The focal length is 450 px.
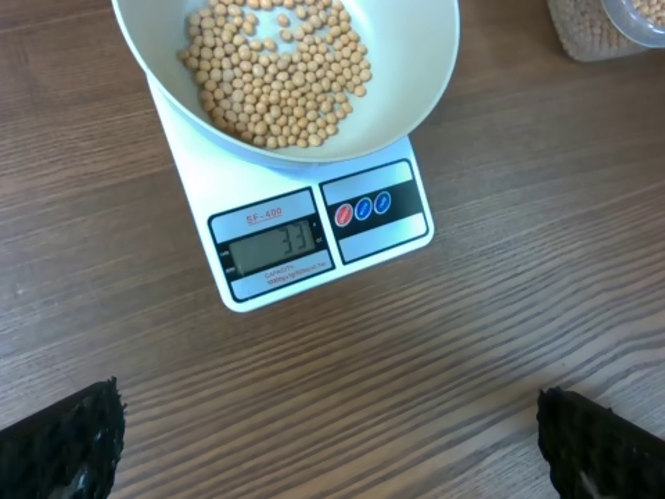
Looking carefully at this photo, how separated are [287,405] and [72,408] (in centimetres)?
22.5

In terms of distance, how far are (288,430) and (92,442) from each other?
0.22 metres

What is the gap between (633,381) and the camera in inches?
14.36

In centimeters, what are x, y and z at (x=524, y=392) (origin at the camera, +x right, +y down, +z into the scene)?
(14.6, 10.9, 33.7)

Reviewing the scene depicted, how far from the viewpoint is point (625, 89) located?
397mm

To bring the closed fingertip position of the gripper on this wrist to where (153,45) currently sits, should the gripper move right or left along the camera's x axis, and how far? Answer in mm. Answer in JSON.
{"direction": "left", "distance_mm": 90}

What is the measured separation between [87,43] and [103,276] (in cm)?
14.7

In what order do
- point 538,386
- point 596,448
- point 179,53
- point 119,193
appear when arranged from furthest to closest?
point 538,386
point 119,193
point 179,53
point 596,448

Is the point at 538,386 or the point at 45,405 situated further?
the point at 538,386

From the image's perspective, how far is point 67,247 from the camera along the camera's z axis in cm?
26.8

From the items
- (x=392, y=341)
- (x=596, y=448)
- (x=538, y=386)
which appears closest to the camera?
(x=596, y=448)

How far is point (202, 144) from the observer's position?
272 millimetres

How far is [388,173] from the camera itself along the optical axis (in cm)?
30.5

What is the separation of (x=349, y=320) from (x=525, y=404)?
15.4 centimetres

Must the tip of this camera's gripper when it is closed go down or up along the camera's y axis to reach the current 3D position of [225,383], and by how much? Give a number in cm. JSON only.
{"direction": "down", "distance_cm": 5.0}

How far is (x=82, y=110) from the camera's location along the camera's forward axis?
0.914 feet

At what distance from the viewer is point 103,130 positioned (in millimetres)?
280

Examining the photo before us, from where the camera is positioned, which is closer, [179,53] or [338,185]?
[179,53]

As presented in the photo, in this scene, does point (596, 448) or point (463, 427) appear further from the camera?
point (463, 427)

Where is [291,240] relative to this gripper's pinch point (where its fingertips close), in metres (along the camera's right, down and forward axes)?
(-0.027, -0.040, 0.190)

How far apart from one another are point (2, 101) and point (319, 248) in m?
0.21

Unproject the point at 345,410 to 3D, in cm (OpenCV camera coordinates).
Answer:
(0.9, 10.8, 30.1)

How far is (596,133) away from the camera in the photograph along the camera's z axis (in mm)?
383

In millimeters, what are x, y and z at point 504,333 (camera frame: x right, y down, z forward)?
(131, 64, 338)

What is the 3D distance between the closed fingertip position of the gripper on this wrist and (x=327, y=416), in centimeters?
21.6

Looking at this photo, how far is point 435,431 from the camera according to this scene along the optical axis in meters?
0.32
